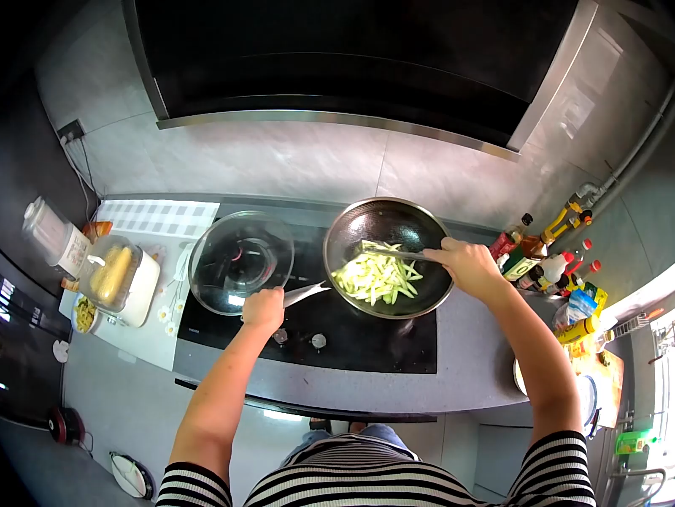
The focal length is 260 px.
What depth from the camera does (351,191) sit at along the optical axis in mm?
809

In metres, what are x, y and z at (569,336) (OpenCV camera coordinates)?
(0.710, 0.251, 0.530)

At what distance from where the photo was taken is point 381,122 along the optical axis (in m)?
0.74

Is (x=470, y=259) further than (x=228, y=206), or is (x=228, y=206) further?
(x=228, y=206)

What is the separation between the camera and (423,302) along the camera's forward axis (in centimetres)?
61.3

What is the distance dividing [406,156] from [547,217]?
0.59 m

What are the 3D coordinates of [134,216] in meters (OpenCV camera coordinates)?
(-0.886, -0.166, 0.864)

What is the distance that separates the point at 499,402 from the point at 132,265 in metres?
1.16

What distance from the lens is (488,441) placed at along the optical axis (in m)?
1.03

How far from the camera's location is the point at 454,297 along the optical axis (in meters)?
0.72

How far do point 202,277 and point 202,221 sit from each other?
0.27 m

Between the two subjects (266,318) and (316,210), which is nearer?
(266,318)

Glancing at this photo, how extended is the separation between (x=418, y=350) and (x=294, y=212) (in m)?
0.56

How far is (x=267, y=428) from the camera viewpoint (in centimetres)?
119.8

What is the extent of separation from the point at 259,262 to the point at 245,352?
0.35 meters

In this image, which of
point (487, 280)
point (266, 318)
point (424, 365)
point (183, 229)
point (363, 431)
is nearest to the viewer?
point (487, 280)

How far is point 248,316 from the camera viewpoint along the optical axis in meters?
0.45

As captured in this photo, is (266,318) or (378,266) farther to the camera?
(378,266)

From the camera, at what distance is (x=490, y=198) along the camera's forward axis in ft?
2.30

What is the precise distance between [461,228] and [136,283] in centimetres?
105.1

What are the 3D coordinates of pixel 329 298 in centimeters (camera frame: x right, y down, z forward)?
(-2.2, 11.7, 67.5)

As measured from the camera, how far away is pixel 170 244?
0.78 meters

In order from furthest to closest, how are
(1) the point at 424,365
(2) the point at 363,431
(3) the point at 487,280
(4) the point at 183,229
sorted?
(4) the point at 183,229 → (2) the point at 363,431 → (1) the point at 424,365 → (3) the point at 487,280
